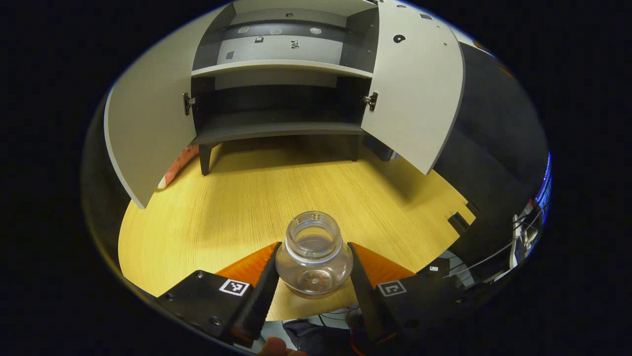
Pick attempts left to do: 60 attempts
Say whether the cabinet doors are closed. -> No, the cabinet doors are open.
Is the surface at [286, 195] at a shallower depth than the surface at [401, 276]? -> no
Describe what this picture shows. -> A fisheye view shows a gripper with orange and black fingers around a clear, open-topped container over a wooden table, facing a small cabinet with its white doors open.
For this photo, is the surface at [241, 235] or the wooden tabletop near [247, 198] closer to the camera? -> the surface at [241, 235]
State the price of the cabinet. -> Can't tell from the photo.
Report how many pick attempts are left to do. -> There are 60 attempts left to do.
